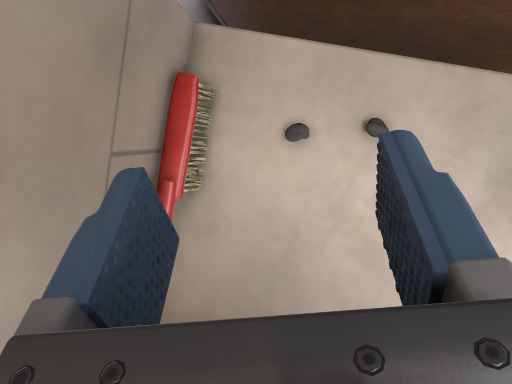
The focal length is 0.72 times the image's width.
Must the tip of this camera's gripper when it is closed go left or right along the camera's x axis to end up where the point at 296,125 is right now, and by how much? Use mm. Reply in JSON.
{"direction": "right", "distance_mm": 51}

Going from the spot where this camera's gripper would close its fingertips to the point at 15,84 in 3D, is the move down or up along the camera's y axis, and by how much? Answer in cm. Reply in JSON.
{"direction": "up", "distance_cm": 6.7}

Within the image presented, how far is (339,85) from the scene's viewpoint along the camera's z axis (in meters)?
0.50

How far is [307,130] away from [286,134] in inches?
1.13

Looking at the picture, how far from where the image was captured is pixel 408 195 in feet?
0.30

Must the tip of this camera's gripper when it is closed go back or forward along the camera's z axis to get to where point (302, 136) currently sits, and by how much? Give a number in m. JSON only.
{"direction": "forward", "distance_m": 0.364}

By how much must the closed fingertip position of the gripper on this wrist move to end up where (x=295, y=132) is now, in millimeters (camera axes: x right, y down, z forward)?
(49, -80, 366)

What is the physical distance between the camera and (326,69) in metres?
0.50

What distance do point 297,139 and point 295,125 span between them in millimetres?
20

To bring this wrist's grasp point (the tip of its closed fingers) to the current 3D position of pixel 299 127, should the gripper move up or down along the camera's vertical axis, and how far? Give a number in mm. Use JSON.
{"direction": "up", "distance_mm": 86}

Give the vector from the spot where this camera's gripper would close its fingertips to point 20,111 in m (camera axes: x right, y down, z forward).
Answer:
(-0.155, -0.052, 0.108)

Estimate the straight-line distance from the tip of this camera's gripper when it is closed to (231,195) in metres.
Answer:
0.41

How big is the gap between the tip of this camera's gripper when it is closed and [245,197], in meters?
0.40

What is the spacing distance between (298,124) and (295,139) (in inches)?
0.84

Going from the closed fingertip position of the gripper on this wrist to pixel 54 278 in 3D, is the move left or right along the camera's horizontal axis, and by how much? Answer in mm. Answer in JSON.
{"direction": "left", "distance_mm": 54}

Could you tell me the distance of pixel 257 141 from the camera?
0.52 meters

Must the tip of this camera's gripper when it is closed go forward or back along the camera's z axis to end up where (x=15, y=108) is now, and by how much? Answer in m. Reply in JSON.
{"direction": "forward", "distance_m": 0.103}

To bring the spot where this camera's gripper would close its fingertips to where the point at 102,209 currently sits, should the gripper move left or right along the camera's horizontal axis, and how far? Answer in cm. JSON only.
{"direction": "left", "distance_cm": 4.9}

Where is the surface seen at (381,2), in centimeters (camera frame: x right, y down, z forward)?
(16.3, -24.5, 48.1)

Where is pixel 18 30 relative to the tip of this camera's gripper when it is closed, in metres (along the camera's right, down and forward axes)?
(-0.147, -0.098, 0.093)
